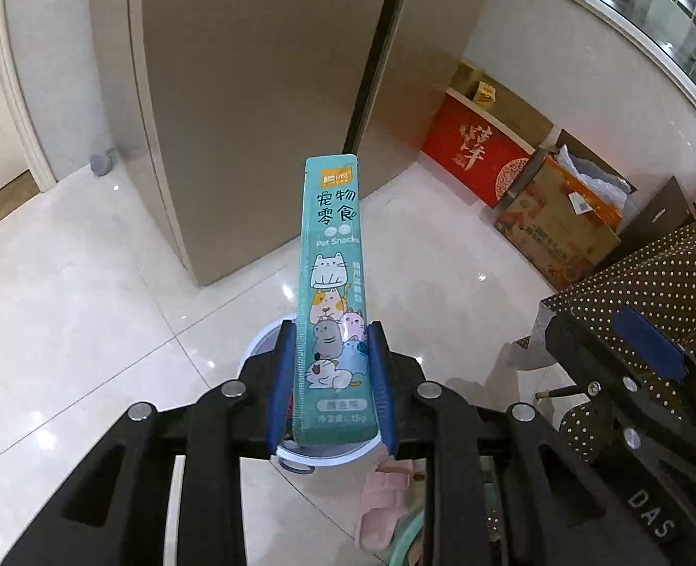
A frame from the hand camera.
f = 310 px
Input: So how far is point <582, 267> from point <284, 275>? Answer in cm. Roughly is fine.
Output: 100
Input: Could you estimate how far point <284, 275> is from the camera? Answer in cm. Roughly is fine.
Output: 79
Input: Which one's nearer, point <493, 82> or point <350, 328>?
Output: point <350, 328>
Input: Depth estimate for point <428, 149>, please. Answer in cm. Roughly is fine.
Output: 120
